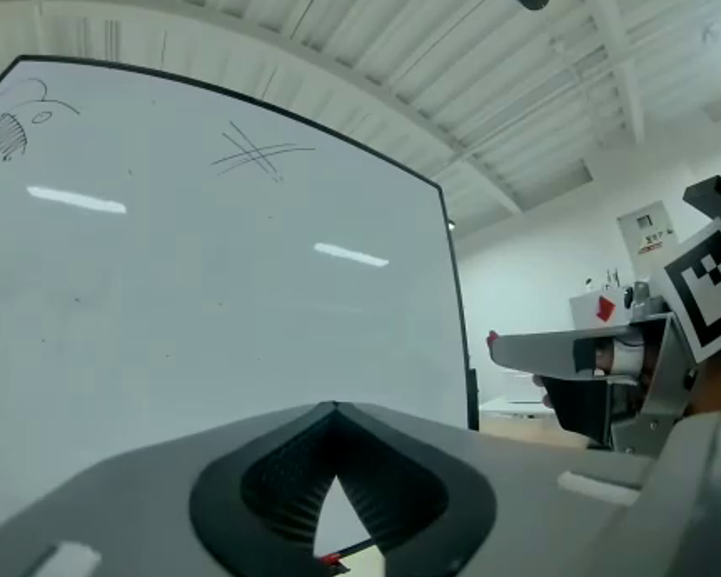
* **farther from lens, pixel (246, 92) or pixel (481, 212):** pixel (481, 212)
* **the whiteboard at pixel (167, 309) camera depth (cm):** 28.3
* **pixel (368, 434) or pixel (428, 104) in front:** pixel (368, 434)
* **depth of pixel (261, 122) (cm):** 44.0
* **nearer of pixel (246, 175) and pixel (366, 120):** pixel (246, 175)
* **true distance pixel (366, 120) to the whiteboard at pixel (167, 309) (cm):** 215.6
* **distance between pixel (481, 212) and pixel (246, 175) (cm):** 368.3
